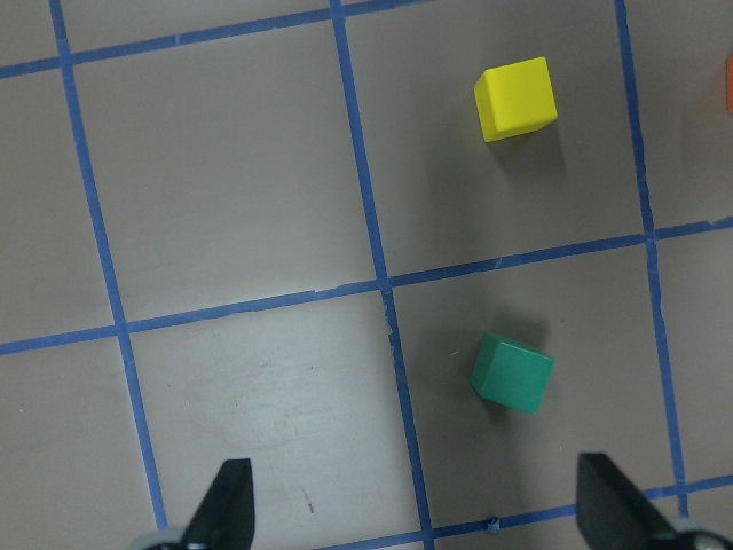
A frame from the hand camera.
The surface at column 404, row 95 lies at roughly 46.4 cm from the camera.
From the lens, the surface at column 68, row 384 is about 47.9 cm away.
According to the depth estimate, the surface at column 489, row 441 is 48.8 cm from the camera.
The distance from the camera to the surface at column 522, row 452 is 49.0 cm.
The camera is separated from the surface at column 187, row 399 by 48.1 cm.
